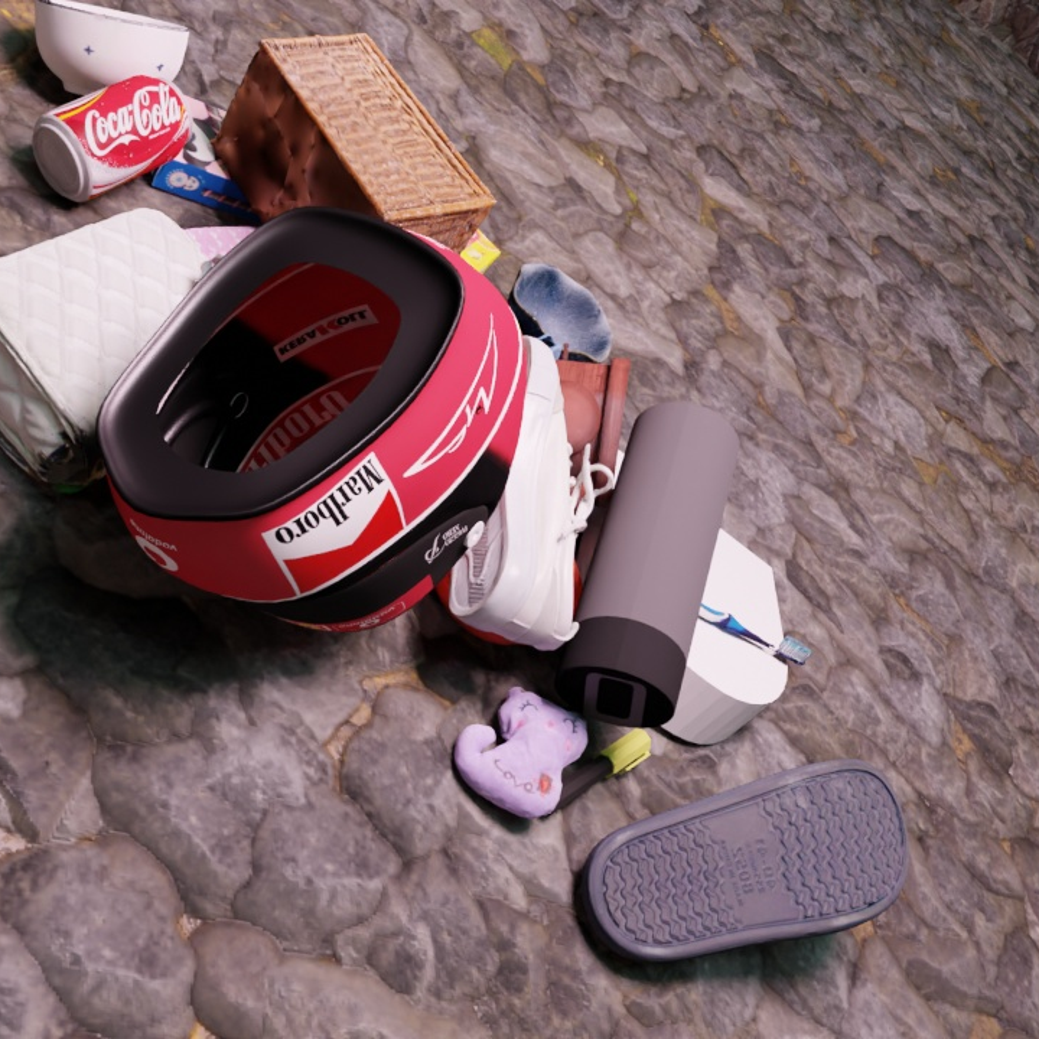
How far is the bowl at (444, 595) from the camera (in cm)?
94.8
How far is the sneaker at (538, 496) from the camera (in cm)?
92.0
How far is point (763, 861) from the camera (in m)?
0.867
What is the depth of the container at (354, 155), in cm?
100.2
